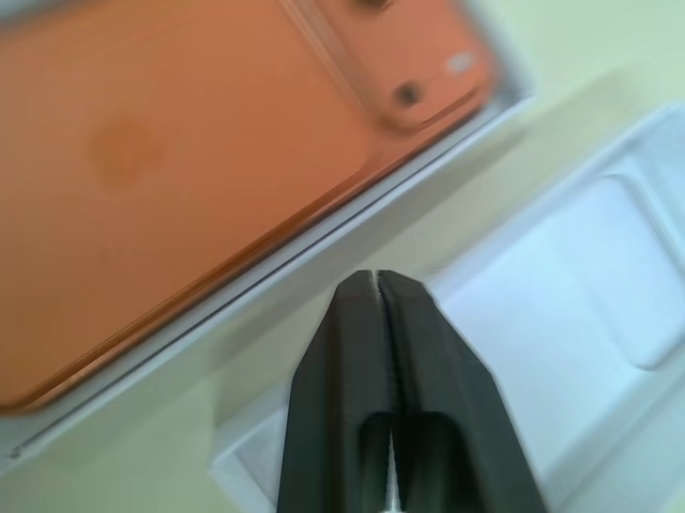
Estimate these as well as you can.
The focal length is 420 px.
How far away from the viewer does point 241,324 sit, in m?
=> 0.127
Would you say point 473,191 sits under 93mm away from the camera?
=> no
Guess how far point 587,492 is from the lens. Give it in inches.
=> 5.8
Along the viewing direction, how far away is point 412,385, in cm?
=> 6.1
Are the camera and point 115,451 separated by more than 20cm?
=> no
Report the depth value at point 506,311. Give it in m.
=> 0.148
